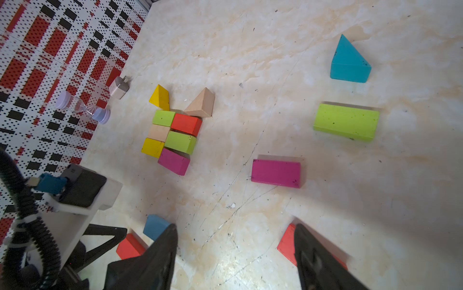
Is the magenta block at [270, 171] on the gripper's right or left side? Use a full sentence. The side of the gripper that the magenta block at [270, 171] is on is the right.
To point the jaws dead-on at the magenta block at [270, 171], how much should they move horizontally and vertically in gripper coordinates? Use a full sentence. To center the magenta block at [270, 171] on the tool axis, the gripper moves 5 centimeters right and 4 centimeters down.
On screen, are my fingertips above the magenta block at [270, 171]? No.
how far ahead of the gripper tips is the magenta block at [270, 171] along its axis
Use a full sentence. The fingertips would draw level with the magenta block at [270, 171] after a forward move of 11 centimeters.
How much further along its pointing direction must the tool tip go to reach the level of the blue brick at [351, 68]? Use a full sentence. The axial distance from the jaws to the blue brick at [351, 68] is 15 centimeters.
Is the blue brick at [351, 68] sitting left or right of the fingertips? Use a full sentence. Horizontally, the blue brick at [351, 68] is offset from the gripper to the right.
